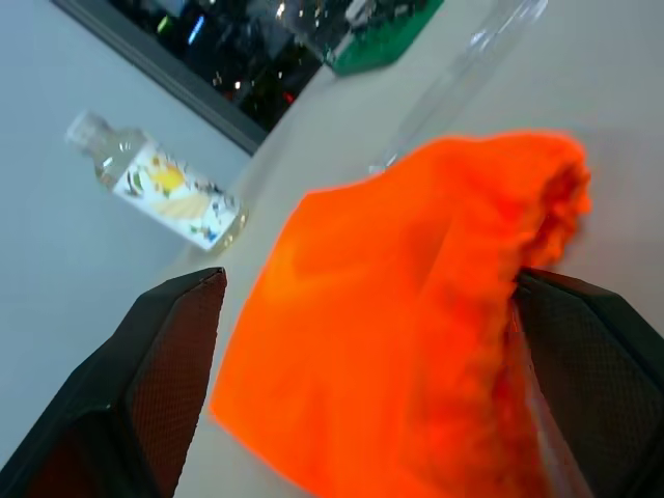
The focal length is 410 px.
- deeper object, the spot at pixel (534, 358) vs the spot at pixel (570, 214): the spot at pixel (570, 214)
- sensor-to-spot at pixel (352, 36) distance: 454 millimetres
- distance from the spot at pixel (580, 358) to the spot at pixel (536, 308): 13 millimetres
- Euclidean the spot at pixel (145, 396)–the spot at pixel (176, 337): 13 millimetres
- the spot at pixel (580, 358) z-depth: 73 millimetres
- farther from lens, the spot at pixel (536, 308) or the spot at pixel (145, 396): the spot at pixel (536, 308)
